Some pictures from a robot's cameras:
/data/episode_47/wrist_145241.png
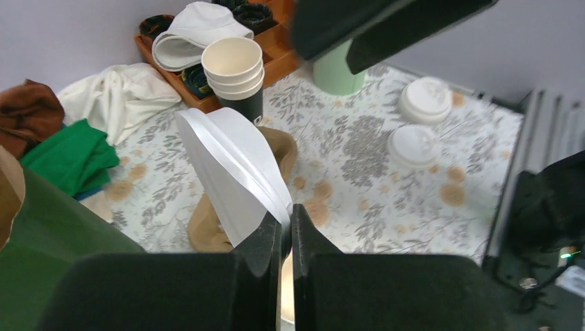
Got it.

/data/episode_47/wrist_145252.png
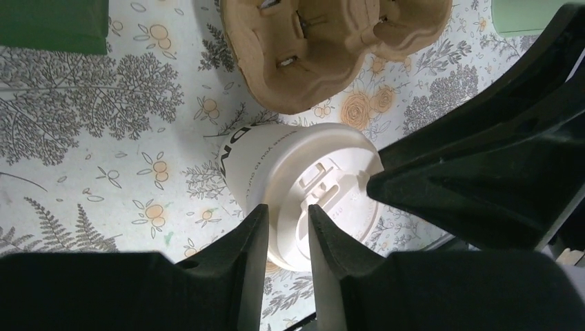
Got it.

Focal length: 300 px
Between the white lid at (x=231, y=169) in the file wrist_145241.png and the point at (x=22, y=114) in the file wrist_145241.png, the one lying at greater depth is the point at (x=22, y=114) in the file wrist_145241.png.
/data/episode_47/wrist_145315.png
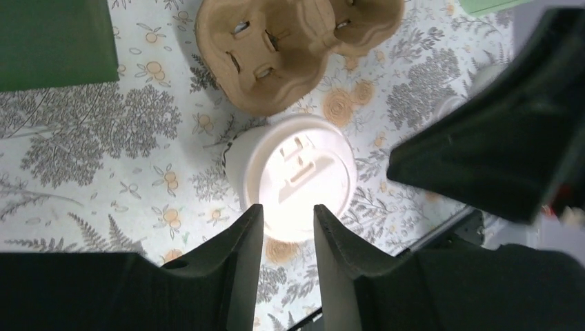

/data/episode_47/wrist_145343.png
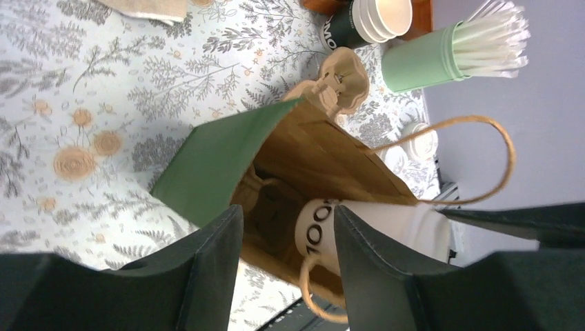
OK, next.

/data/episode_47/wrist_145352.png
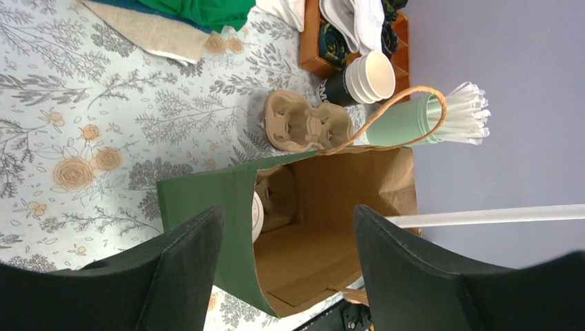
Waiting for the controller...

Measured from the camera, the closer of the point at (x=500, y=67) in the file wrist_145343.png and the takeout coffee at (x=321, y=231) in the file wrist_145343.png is the takeout coffee at (x=321, y=231) in the file wrist_145343.png.
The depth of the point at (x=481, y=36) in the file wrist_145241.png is 565 millimetres.
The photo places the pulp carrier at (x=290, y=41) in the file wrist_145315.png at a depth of 275 millimetres.
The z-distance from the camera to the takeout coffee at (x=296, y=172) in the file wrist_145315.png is 193 millimetres.
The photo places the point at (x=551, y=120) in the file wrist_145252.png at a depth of 108 millimetres.
